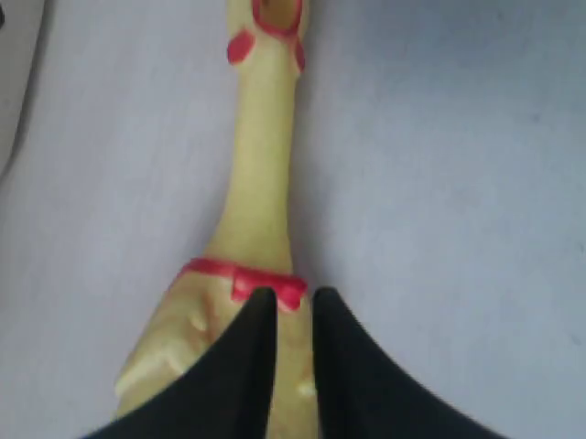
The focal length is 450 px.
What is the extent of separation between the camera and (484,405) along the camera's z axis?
0.207m

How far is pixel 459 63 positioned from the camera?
21.8cm

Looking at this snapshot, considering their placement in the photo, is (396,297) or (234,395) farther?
(396,297)

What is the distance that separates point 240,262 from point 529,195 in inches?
5.38

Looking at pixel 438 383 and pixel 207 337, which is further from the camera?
pixel 438 383

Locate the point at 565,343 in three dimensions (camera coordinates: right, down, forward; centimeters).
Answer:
(12.3, 6.5, 20.5)

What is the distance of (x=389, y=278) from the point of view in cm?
21.6

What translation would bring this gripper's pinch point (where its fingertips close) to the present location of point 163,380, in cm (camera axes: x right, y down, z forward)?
(-4.8, 3.4, 4.5)

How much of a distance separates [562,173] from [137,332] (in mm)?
218

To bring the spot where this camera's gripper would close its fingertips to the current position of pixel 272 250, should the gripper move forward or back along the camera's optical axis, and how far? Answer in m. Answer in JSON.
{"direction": "forward", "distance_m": 0.069}

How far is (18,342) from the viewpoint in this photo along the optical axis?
238mm

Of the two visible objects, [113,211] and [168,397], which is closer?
[168,397]

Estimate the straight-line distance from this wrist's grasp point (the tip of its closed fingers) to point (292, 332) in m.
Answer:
0.065

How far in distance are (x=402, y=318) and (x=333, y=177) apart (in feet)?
0.245

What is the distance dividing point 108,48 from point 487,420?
0.856ft

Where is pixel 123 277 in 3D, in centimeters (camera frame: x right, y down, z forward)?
(-8.7, 4.0, 23.3)

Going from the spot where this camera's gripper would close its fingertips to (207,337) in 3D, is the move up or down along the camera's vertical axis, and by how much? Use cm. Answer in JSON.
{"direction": "down", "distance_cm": 2.0}

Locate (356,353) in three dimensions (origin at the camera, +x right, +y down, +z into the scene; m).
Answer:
(0.012, 0.029, 0.084)

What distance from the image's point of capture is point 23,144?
9.61 inches

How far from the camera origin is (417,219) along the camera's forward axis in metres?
0.216

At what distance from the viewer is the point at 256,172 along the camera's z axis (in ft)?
0.630

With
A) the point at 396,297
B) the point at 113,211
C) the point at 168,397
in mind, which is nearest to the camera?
the point at 168,397

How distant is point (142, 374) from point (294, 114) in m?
0.135

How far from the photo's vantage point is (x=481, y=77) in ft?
0.710

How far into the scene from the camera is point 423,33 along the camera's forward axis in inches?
8.69

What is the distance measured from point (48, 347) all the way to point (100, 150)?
106 mm

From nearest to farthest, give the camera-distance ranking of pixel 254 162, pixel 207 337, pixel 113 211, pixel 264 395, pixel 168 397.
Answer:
pixel 168 397
pixel 264 395
pixel 207 337
pixel 254 162
pixel 113 211
